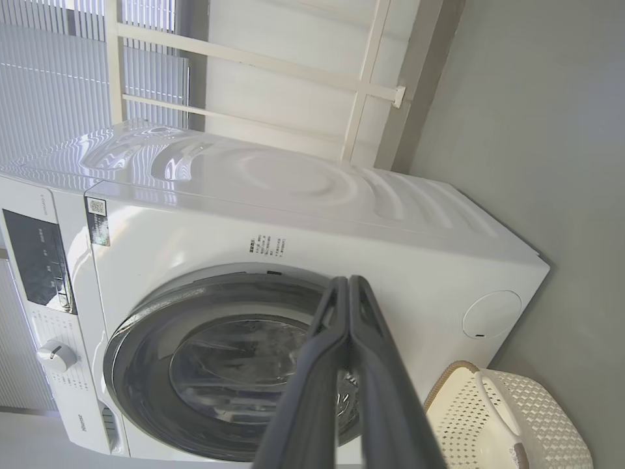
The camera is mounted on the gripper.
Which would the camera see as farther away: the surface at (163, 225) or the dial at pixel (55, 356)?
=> The dial at pixel (55, 356)
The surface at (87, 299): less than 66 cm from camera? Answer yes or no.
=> Yes
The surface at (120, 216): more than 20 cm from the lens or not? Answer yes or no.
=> Yes
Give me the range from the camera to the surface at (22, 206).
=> ~37.8 cm
